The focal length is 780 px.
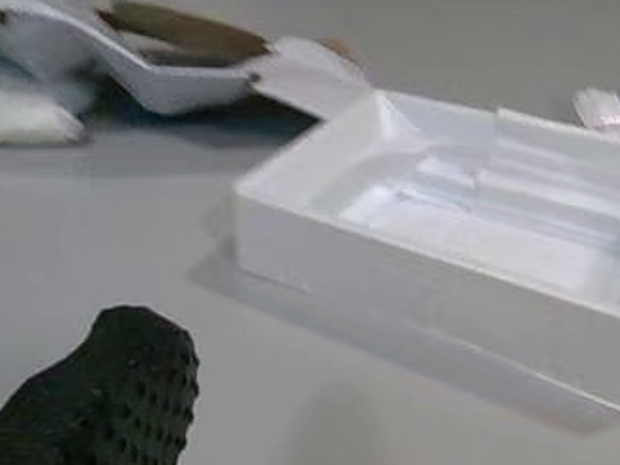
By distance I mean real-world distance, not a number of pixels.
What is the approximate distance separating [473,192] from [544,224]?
31 millimetres

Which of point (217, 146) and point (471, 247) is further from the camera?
point (217, 146)

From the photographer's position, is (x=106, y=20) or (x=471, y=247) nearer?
(x=471, y=247)

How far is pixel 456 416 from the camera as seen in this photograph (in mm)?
215

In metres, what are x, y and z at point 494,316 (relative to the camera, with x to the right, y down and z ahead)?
(0.054, 0.025, 0.223)

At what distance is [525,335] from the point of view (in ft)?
0.723

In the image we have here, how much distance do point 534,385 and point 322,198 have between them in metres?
0.107

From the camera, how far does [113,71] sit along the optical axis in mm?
350

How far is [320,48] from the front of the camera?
397 mm

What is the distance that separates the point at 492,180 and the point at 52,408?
24.4 centimetres

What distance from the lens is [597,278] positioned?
0.854ft

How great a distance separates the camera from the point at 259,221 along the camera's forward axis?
0.861 feet

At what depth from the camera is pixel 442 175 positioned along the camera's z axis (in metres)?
0.309

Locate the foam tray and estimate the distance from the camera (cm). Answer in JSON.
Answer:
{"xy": [487, 228], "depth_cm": 29.3}

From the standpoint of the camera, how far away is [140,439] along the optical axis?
83mm

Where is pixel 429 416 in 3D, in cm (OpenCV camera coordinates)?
(3.4, 5.2, 21.6)

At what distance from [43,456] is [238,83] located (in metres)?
0.284

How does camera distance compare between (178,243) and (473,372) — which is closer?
(473,372)
